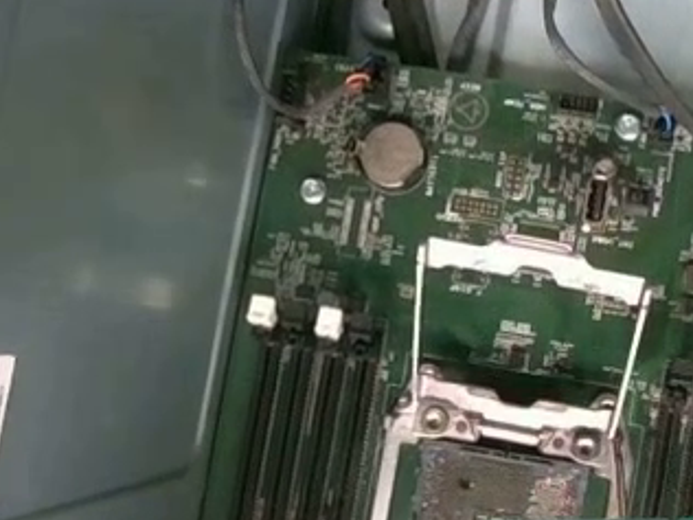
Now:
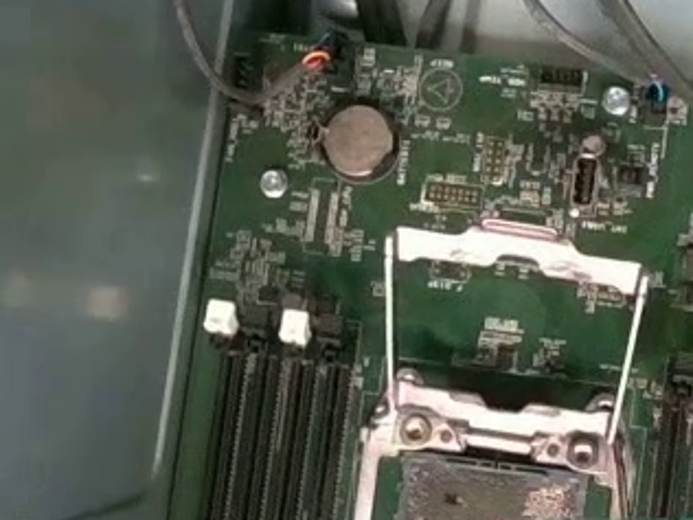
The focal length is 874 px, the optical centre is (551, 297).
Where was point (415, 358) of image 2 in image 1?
[435, 355]
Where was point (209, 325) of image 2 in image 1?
[252, 318]
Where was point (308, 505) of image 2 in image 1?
[333, 484]
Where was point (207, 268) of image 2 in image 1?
[249, 266]
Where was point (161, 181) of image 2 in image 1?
[210, 185]
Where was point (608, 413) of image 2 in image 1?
[610, 412]
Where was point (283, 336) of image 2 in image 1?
[319, 331]
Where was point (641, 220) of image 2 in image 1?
[646, 237]
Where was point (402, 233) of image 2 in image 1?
[433, 243]
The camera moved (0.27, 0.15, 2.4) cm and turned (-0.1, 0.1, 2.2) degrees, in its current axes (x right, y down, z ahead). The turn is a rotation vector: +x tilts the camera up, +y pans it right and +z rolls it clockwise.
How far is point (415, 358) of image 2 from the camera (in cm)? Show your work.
Same point in image 1: (435, 355)
Lens distortion: small
Without the rotation = (435, 355) rotated by (0.1, -0.1, -2.2) degrees = (436, 358)
Shift in x = 436 − 415 = 21 px
Pixels from centre = 436 − 551 = -115 px
Depth = (focal length × move right − pixels from centre × move ahead) / shift = (874 × 0.27 − (-115) × 2.4) / 21 = (235.98 − (-276)) / 21 = 511.98 / 21 = 24.4 cm
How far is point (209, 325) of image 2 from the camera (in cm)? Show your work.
Same point in image 1: (252, 318)
Lens distortion: small
Without the rotation = (252, 318) rotated by (0.1, -0.1, -2.2) degrees = (251, 328)
Shift in x = 251 − 209 = 42 px
Pixels from centre = 251 − 551 = -300 px
Depth = (focal length × move right − pixels from centre × move ahead) / shift = (874 × 0.27 − (-300) × 2.4) / 42 = (235.98 − (-720)) / 42 = 955.98 / 42 = 22.8 cm
